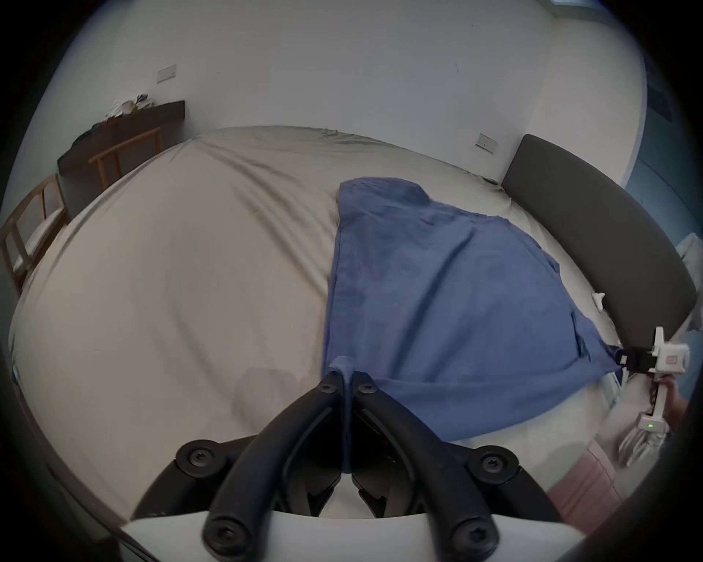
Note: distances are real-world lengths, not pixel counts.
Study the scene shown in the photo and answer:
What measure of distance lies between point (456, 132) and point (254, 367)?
5.075 feet

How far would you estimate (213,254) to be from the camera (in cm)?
23.7

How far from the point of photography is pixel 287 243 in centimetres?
27.7

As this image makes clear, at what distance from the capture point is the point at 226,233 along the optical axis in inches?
10.63

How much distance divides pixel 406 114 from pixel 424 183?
745 millimetres

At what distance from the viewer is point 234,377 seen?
153 millimetres

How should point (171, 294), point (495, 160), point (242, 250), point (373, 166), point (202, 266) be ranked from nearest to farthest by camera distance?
point (171, 294) → point (202, 266) → point (242, 250) → point (373, 166) → point (495, 160)

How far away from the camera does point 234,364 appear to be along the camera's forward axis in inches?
6.28

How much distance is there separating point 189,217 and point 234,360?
0.277 metres

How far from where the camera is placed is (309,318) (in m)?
0.209

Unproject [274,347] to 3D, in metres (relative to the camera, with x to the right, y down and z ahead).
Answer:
(-0.072, 0.061, 0.180)

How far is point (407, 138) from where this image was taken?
1071 millimetres

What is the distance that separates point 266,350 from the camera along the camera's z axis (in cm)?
17.6

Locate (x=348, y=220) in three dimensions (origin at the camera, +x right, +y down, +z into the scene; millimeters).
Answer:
(-5, -100, 329)

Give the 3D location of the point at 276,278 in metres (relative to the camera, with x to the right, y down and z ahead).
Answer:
(-0.088, -0.004, 0.235)

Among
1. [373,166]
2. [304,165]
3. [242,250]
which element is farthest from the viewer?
[373,166]

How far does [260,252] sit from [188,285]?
0.103 metres

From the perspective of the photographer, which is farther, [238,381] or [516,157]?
[516,157]

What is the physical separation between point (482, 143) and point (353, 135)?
88.9cm

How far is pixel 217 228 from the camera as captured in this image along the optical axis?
27.3 centimetres

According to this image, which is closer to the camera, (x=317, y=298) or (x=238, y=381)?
(x=238, y=381)

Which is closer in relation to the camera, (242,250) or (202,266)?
(202,266)

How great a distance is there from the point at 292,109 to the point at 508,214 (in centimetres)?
127.0
